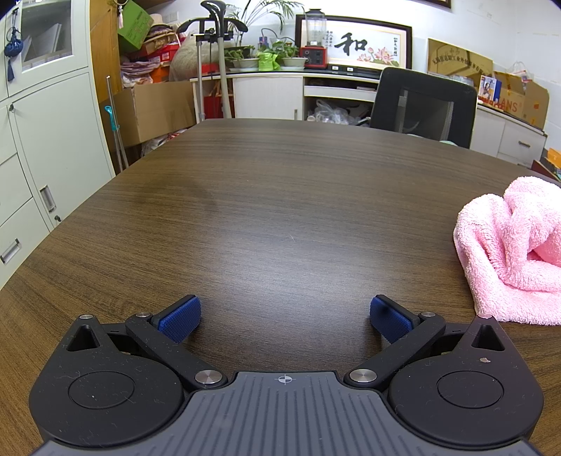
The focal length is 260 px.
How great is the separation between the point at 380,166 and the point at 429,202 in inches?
3.74

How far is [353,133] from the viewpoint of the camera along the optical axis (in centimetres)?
44.6

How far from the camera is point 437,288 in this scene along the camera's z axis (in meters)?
0.17

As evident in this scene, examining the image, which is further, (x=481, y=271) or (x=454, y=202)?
(x=454, y=202)

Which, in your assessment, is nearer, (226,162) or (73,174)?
(226,162)

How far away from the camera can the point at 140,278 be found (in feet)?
0.57

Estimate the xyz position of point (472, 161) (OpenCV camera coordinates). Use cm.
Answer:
(35.0, -14.3, 38.7)

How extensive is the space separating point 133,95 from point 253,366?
140.7 cm

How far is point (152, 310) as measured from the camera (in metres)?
0.15

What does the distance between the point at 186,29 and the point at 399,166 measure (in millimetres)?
1245

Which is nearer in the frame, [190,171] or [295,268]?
[295,268]

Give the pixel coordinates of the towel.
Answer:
(512, 253)

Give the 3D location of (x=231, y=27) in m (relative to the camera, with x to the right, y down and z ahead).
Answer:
(-0.303, -1.172, 1.086)

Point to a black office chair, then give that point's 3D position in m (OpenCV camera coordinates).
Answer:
(423, 107), at (0.568, -0.543, 0.884)

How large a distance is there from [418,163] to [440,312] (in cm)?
27.6

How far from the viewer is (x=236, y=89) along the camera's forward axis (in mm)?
1332

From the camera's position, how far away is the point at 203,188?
27.6 centimetres

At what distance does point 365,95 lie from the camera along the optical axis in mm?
1246

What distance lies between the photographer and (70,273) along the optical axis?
0.17 metres
